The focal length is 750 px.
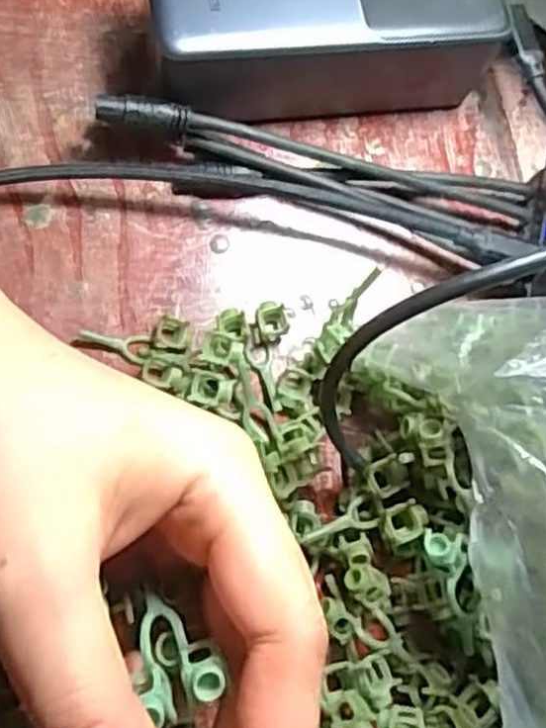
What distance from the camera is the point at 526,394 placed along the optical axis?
21.1cm

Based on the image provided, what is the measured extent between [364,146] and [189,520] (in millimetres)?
181

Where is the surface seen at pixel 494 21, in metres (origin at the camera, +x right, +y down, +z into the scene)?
(0.080, -0.124, 0.256)

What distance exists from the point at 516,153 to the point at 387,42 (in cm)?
8.6

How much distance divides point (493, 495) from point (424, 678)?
6.9cm

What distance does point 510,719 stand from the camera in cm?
20.3

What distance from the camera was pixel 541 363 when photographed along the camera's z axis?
0.21 meters

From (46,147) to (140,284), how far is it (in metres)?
0.07

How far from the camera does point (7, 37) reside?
10.87 inches

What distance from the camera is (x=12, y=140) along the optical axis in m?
0.27

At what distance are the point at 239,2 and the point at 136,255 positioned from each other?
0.10m

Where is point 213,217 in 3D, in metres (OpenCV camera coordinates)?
(-0.023, -0.057, 0.278)

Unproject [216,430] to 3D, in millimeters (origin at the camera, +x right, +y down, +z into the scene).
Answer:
(-14, 14, 180)

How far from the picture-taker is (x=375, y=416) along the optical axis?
10.34 inches

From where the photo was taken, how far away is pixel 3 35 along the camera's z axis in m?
0.28

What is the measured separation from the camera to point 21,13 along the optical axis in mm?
279

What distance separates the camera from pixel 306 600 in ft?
0.56
